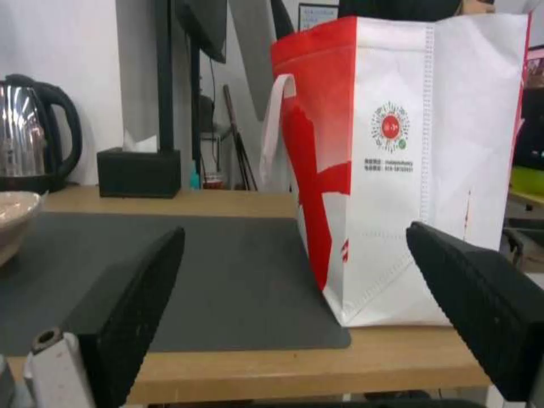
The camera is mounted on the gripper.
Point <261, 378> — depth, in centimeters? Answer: Approx. 28.5 cm.
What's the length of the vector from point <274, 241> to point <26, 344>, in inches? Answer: Approx. 15.5 in.
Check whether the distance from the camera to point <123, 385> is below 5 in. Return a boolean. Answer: True
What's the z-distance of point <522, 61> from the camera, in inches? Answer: Approx. 12.2 in.
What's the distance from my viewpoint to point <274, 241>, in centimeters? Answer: Approx. 58.1 cm.
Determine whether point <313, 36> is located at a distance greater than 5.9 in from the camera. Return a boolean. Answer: True
